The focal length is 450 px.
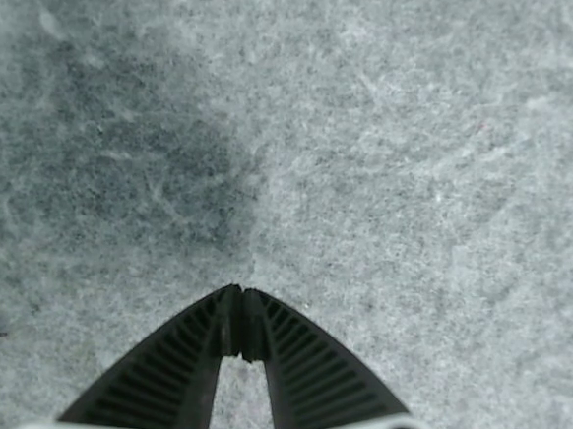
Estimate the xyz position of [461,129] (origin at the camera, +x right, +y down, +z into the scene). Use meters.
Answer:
(0.056, -0.027, 0.143)

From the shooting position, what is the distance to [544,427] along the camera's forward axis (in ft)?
0.494

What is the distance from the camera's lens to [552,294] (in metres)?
0.147

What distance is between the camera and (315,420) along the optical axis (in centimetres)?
8.2

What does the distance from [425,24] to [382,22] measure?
14mm

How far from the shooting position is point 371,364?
0.149 meters

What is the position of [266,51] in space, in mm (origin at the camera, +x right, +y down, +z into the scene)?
(-6, -52, 141)

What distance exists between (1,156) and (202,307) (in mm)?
87

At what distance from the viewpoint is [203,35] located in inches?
5.54

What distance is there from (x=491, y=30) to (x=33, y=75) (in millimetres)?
145

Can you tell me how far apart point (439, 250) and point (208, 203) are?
77mm

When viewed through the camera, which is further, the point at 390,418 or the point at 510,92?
the point at 510,92

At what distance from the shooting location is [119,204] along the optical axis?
0.474 ft

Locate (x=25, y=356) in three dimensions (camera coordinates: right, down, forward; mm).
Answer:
(-87, 47, 149)

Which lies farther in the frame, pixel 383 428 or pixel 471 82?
pixel 471 82

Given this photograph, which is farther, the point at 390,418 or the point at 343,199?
the point at 343,199

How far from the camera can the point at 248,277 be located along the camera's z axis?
0.146 meters

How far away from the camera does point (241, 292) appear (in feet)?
0.411

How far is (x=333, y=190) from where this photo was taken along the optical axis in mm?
144

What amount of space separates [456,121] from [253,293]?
84 millimetres

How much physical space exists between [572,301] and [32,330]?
0.177m
